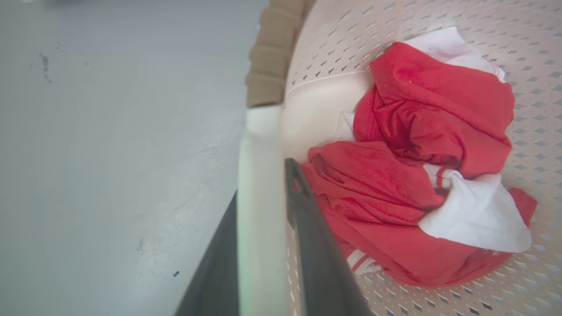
Query: is pixel (170, 174) closer than 700 mm to the camera
Format: JSON
Result: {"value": true}
Query: How far is pixel (162, 271) located from pixel (177, 232) in mm? Format: JSON
Result: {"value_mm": 72}
Query: Estimate the real-world distance between pixel (175, 124) and pixel (113, 264). [mm] Format: JSON
Result: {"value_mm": 247}
